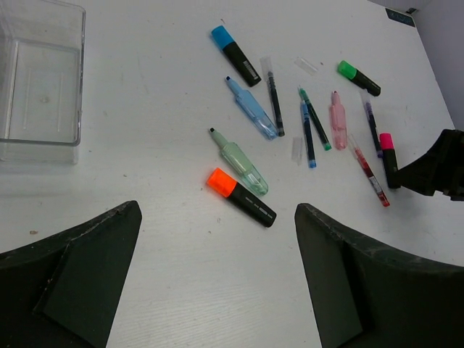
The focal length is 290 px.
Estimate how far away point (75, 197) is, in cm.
30.4
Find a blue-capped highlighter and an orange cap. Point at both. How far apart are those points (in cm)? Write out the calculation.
Blue-capped highlighter: pixel (245, 99), depth ≈ 42.1 cm
Orange cap: pixel (222, 184), depth ≈ 36.3 cm
Gap across the image ≈ 12.8 cm
Depth gap = 42.1 - 36.3 = 5.8 cm
Straight-line distance = √(gap across the image² + depth gap²) = √(12.8² + 5.8²) = 14.1 cm
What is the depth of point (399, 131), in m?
0.581
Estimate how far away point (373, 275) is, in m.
0.070
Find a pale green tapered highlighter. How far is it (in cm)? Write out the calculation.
Location: (230, 151)
Opposite edges: (212, 128), (264, 194)
Span in pixels = √((264 - 212)² + (194 - 128)²) = 84 px
Actual span ≈ 11.5 cm
Depth = focal length · actual span / span in pixels = 290 · 11.5 / 84 = 39.7 cm
